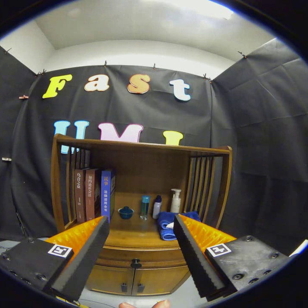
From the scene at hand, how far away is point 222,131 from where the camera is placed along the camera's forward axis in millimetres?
1022

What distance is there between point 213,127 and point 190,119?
0.212m

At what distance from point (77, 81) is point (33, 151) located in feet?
2.494

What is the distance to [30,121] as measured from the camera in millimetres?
809

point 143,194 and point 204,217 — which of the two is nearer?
point 204,217

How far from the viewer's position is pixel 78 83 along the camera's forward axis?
0.896m

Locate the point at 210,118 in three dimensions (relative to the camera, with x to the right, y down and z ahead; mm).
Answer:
(477, -341, 1065)

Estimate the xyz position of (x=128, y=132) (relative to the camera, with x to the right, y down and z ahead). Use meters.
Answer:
(-0.168, -0.167, 0.935)

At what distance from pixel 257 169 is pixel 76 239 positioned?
0.993 metres

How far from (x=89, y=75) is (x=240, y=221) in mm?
1767

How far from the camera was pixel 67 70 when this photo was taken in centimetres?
88.4

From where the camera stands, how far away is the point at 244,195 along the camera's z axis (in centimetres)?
80.4

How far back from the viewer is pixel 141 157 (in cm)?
71.9

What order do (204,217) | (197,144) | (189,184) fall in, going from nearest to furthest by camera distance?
(204,217), (189,184), (197,144)

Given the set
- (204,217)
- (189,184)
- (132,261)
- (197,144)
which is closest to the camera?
(132,261)

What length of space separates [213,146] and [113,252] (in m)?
1.020

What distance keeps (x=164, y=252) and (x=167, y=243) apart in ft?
0.142

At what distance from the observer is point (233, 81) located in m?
0.895

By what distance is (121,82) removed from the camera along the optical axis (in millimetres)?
943

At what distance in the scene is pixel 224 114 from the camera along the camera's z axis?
40.42 inches

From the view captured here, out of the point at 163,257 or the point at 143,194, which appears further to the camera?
the point at 143,194

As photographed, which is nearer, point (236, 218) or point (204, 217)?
point (204, 217)

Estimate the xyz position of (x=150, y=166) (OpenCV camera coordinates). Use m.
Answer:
(-0.016, 0.075, 0.727)
